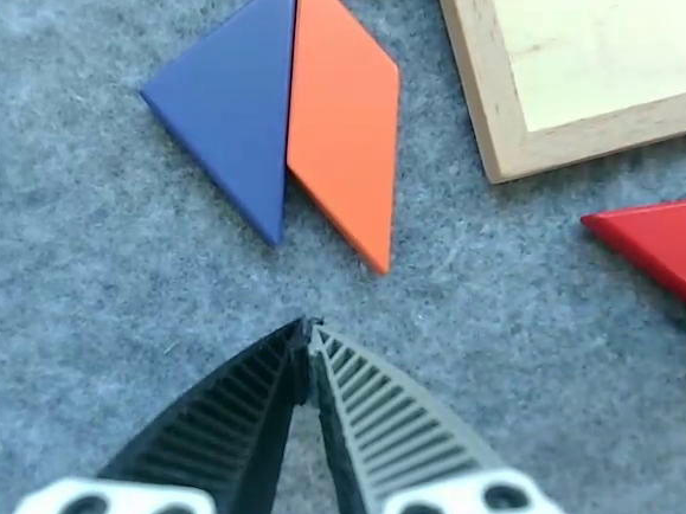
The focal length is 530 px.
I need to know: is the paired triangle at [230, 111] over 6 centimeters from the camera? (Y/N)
Y
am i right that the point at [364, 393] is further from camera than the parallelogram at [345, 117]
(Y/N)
N
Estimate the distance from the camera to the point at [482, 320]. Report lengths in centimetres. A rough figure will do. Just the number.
13
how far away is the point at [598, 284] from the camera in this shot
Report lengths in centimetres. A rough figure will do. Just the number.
14
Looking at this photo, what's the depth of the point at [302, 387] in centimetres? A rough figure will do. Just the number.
12
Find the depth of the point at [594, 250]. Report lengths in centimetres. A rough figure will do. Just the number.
14
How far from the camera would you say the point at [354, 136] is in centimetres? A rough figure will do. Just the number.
12
